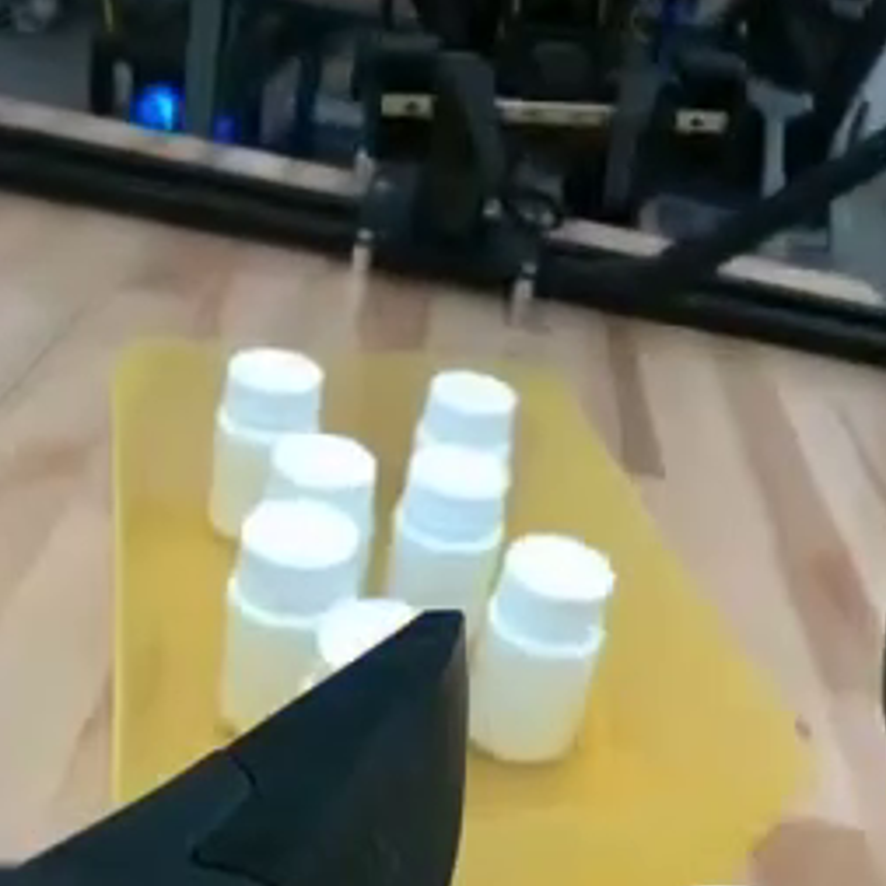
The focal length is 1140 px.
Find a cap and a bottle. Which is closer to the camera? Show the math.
Cap: at (271, 397), depth ~ 42.6 cm
Bottle: at (527, 677), depth ~ 36.8 cm
Depths: 36.8 < 42.6
Closer to the camera: bottle
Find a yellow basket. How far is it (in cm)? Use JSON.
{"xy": [621, 824], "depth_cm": 29.6}
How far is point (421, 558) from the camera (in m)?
0.400
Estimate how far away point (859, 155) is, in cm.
74.0
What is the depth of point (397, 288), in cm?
72.5
